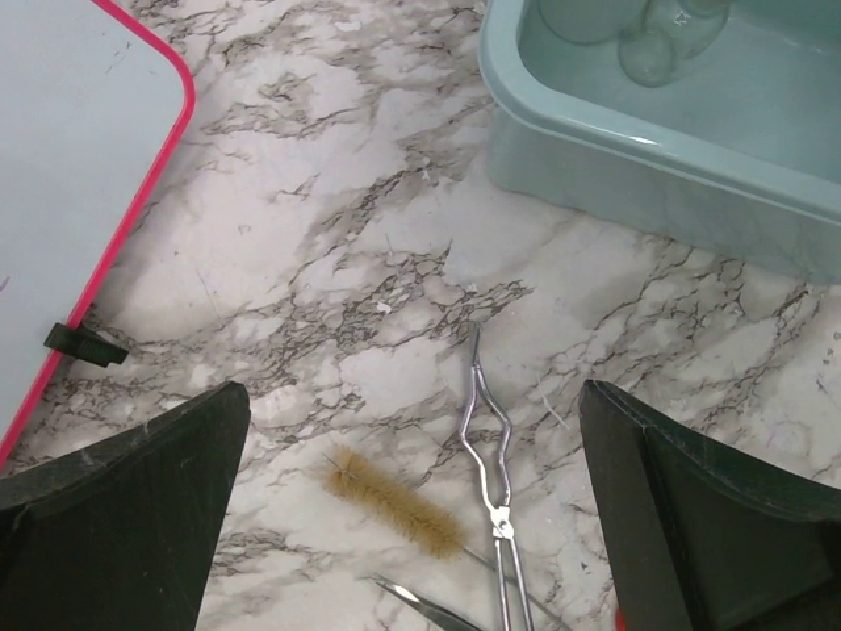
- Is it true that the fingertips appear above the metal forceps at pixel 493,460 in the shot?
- yes
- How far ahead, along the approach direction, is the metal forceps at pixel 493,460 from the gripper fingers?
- 2.9in
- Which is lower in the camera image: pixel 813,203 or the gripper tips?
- the gripper tips
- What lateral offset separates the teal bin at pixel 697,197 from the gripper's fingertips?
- right: 4.8in
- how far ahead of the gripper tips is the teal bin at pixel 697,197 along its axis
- 4.9in
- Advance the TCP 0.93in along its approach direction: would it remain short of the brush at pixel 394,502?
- yes
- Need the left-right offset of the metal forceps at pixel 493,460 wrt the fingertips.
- right: 1.5in
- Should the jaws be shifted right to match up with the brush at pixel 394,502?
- no
